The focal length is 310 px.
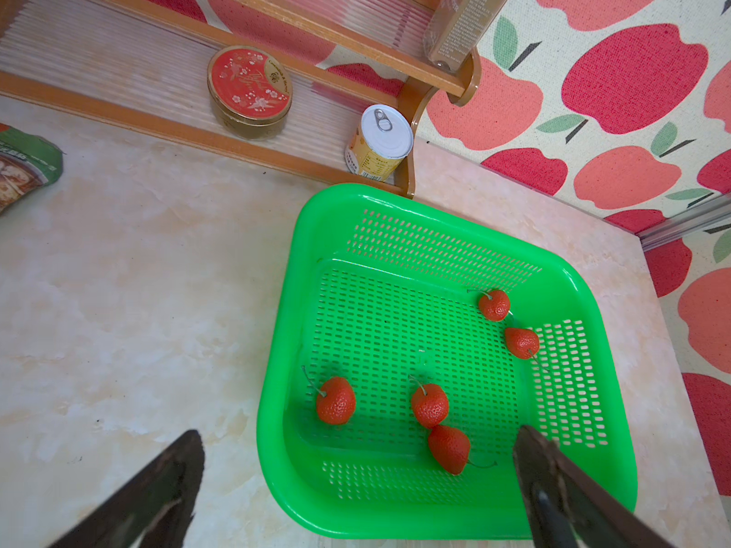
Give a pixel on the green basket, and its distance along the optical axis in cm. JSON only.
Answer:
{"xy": [282, 360], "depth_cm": 22.0}

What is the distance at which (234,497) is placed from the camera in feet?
0.851

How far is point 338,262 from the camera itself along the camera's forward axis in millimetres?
367

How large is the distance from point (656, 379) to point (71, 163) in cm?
86.6

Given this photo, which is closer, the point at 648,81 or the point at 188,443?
the point at 188,443

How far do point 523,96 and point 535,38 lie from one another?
0.253 ft

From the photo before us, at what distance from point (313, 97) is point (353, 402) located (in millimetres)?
402

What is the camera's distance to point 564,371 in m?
0.378

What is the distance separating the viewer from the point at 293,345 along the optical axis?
230 millimetres

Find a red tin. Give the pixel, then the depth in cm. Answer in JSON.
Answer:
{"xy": [249, 90], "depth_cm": 35.6}

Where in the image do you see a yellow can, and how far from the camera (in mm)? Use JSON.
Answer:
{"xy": [379, 142], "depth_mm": 383}

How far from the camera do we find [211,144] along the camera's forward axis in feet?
1.103

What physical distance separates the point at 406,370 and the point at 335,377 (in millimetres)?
95

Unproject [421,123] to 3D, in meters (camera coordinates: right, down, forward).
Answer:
(0.095, -0.244, 0.529)

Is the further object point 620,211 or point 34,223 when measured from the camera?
point 620,211

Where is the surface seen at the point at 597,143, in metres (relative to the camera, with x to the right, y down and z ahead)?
(0.399, -0.212, 0.539)

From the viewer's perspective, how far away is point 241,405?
28.4 centimetres

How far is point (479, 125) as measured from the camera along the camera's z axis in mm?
524

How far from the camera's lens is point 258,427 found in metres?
0.203

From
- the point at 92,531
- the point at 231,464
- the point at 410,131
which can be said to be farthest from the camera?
the point at 410,131
